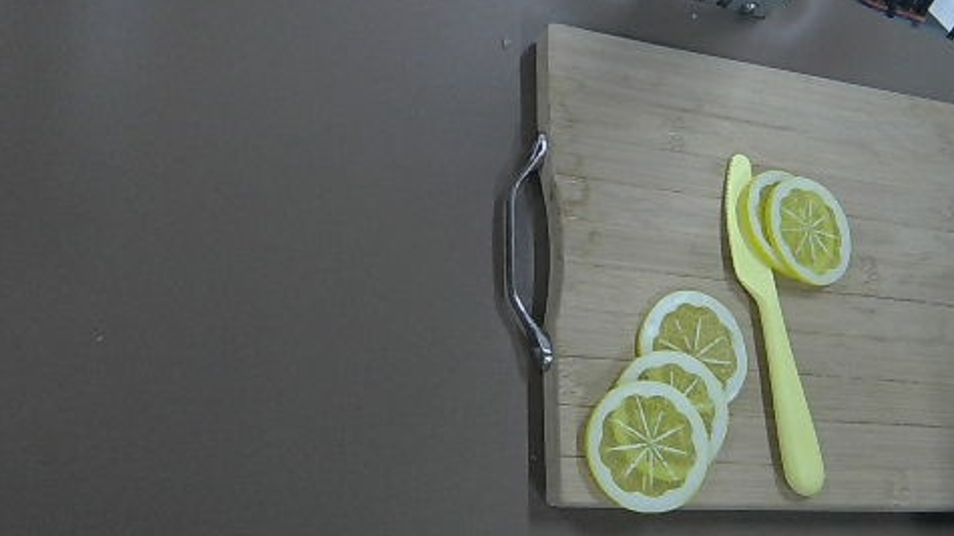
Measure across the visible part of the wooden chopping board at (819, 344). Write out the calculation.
Physical size ≈ 23.7 cm
Endpoints: (819, 79), (819, 506)
Size in pixels = 506 - 79 = 427 px
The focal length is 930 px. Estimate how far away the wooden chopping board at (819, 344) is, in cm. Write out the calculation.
Depth = focal length * physical size / size in pixels = 930 * 23.7 / 427 = 51.6 cm
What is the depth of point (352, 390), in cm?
40.1
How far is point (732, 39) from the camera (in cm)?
54.0
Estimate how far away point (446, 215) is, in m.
0.443
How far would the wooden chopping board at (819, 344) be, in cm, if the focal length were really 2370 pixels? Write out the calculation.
Depth = focal length * physical size / size in pixels = 2370 * 23.7 / 427 = 131.5 cm
